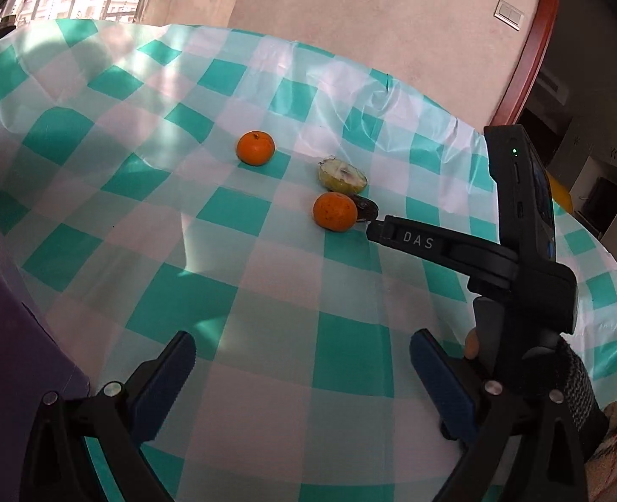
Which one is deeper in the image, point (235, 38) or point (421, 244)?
Point (235, 38) sits farther back.
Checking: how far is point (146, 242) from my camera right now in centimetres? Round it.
It's roughly 17 cm from the lens.
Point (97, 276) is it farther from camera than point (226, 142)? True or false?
False.
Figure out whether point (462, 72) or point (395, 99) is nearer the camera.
Point (395, 99) is closest.
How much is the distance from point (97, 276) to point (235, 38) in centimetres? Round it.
About 38 cm apart.
